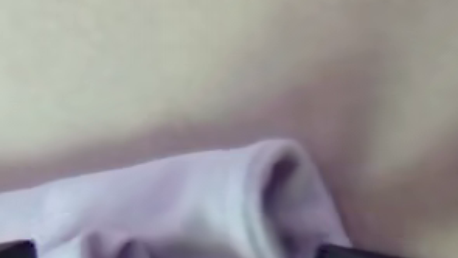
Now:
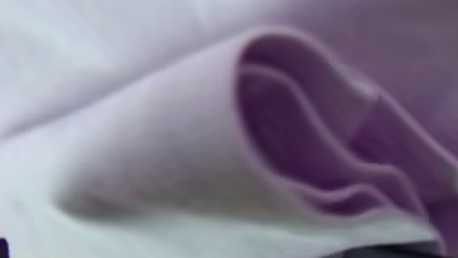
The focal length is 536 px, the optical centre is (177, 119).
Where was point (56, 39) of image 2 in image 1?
out of view
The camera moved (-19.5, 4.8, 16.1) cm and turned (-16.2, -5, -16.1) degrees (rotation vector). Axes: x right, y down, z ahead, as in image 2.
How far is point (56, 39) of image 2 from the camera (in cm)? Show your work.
Same point in image 1: out of view, so can't triangulate
Depth by eye ≈ 15.6 cm
